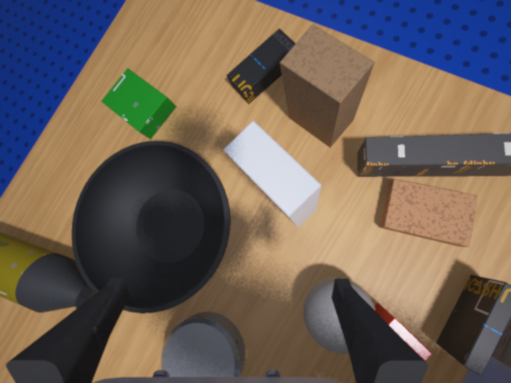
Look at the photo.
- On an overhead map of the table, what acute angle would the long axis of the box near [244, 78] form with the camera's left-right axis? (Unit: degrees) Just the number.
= 40
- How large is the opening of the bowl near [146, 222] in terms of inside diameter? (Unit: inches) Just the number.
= 6.7
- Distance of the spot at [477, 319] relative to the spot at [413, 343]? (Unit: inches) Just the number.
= 2.5
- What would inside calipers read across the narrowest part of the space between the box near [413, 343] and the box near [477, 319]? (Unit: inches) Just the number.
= 1.1
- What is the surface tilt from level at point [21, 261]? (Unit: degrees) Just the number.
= 39
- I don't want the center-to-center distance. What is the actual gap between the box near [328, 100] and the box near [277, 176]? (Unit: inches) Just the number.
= 2.4
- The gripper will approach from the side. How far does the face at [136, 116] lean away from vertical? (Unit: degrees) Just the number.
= 90
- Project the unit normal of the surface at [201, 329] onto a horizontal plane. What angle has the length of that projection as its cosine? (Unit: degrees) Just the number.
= 90
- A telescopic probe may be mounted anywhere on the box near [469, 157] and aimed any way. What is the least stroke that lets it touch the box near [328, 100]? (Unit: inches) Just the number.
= 1.1
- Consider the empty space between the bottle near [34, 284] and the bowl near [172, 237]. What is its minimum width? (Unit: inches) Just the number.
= 0.5
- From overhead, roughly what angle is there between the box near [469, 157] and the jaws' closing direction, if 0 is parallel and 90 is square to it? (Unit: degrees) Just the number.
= 2
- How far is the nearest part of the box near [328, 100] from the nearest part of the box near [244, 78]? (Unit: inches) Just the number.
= 1.7
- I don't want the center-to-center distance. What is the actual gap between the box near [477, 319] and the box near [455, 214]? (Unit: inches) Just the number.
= 1.1
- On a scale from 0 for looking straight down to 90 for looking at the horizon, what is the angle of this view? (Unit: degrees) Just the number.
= 14
